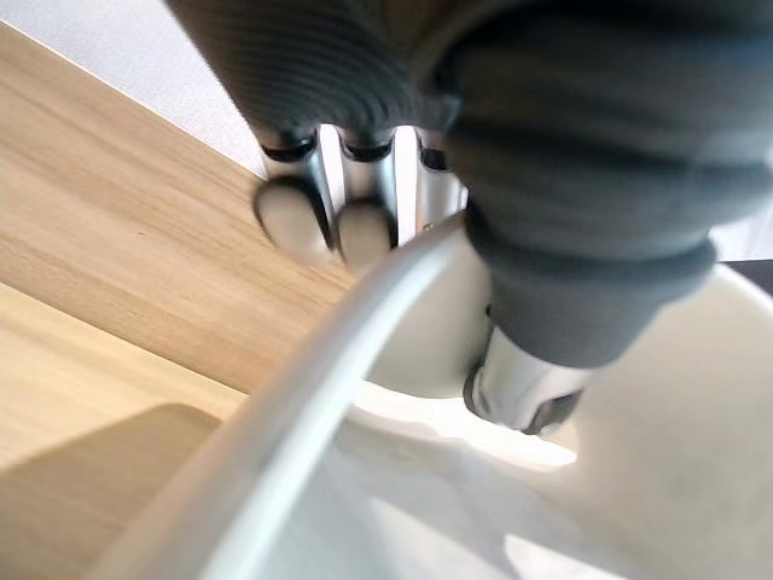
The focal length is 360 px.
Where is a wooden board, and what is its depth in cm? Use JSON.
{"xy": [129, 230], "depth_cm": 8.9}
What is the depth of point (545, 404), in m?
0.085
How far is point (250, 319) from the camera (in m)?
0.098
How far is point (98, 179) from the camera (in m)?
0.087
